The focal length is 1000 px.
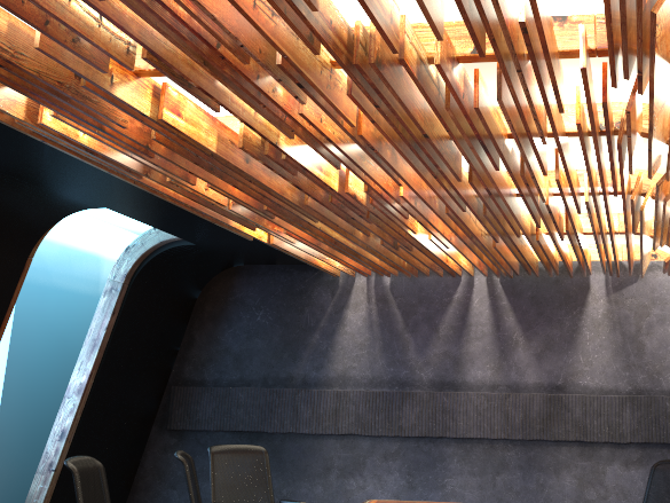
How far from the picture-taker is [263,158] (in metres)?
6.13

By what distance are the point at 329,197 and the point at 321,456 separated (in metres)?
4.53

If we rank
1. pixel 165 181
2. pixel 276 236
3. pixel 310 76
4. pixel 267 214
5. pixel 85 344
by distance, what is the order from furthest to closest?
pixel 85 344 > pixel 276 236 > pixel 267 214 > pixel 165 181 > pixel 310 76

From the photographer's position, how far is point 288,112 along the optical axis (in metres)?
5.09

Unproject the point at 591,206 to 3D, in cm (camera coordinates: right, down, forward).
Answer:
(191, -32, 739)

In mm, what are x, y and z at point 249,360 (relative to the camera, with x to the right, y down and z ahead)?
(-919, 1156, 11413)

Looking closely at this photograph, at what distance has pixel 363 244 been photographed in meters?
9.13

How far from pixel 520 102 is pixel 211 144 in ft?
6.44

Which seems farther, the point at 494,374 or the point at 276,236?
the point at 494,374

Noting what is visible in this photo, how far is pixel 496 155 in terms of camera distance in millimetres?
5931

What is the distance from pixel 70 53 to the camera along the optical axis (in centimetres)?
457

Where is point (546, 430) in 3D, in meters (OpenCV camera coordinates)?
(2.14, 1.78, 10.36)

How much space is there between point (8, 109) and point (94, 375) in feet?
17.2

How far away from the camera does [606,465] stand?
33.3 feet

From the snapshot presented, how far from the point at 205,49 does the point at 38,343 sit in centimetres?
734

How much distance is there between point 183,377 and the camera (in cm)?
1160

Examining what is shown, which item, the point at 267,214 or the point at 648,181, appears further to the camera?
the point at 267,214

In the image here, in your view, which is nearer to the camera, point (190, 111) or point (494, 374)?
point (190, 111)

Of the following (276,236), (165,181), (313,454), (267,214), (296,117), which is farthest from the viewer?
(313,454)

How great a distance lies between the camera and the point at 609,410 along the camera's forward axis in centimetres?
1020

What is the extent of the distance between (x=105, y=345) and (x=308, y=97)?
5667 millimetres

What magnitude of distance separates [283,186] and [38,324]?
15.9 feet

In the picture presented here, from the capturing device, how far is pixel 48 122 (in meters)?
5.57
